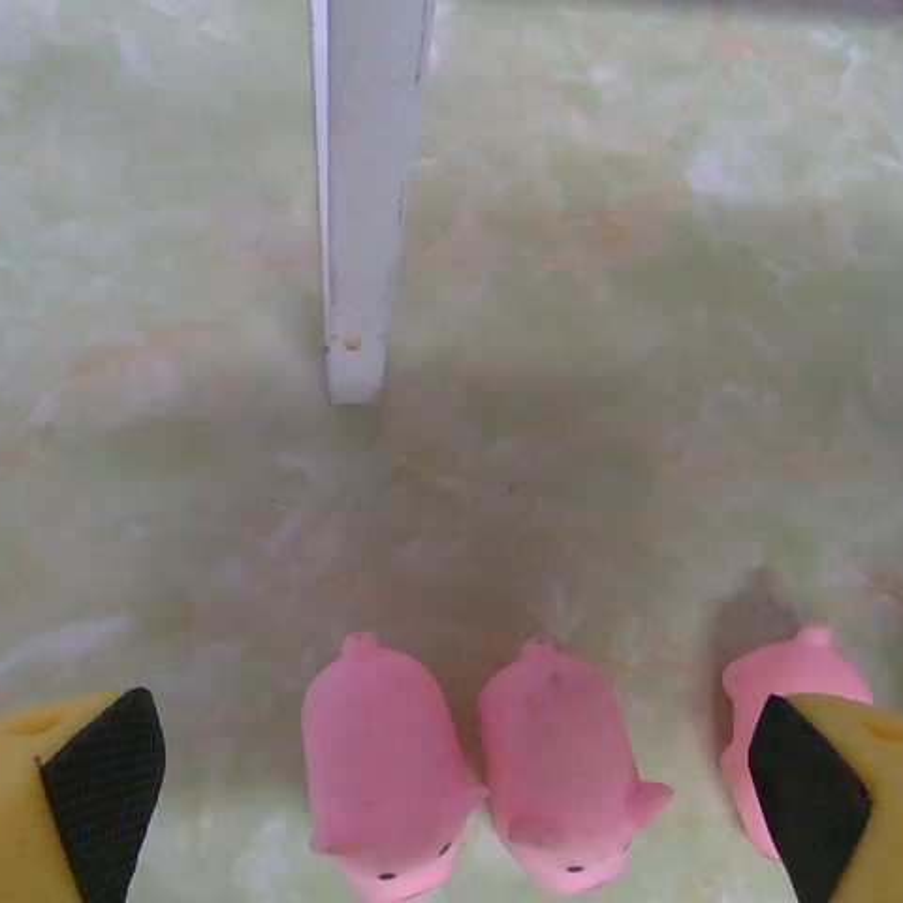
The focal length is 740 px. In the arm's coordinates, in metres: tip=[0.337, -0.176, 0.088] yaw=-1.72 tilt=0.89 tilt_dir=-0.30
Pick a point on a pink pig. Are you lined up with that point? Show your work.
Pink pig: at (570, 800)
Where the gripper would land if lowered vertically: (411, 697)
Offset right in the picture ≈ 0.031 m
Offset up in the picture ≈ -0.018 m
Picture right, in the arm's axes = (cos(yaw), sin(yaw)) = (cos(-1.72), sin(-1.72)) = (-0.149, -0.989)
Picture up, in the arm's axes = (-sin(yaw), cos(yaw)) = (0.989, -0.149)
Move = offset right × picture right + offset up × picture up = 0.031 × (-0.149, -0.989) + (-0.018) × (0.989, -0.149) = (-0.022, -0.028) m
Goal = tip + move = (0.337, -0.176) + (-0.022, -0.028) = (0.315, -0.204) m
Length of the move = √((-0.022)² + (-0.028)²) = 0.036 m
Lined up (within 0.02 m)? 0.036 ≥ 0.02, so no
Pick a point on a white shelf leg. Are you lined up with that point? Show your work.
White shelf leg: at (369, 42)
Where the gripper would land if lowered vertically: (411, 697)
Offset right in the picture ≈ -0.018 m
Offset up in the picture ≈ 0.067 m
Picture right, in the arm's axes = (cos(yaw), sin(yaw)) = (cos(-1.72), sin(-1.72)) = (-0.149, -0.989)
Picture up, in the arm's axes = (-sin(yaw), cos(yaw)) = (0.989, -0.149)
Move = offset right × picture right + offset up × picture up = -0.018 × (-0.149, -0.989) + 0.067 × (0.989, -0.149) = (0.069, 0.008) m
Goal = tip + move = (0.337, -0.176) + (0.069, 0.008) = (0.406, -0.168) m
Length of the move = √(0.069² + 0.008²) = 0.069 m
Lined up (within 0.02 m)? 0.069 ≥ 0.02, so no
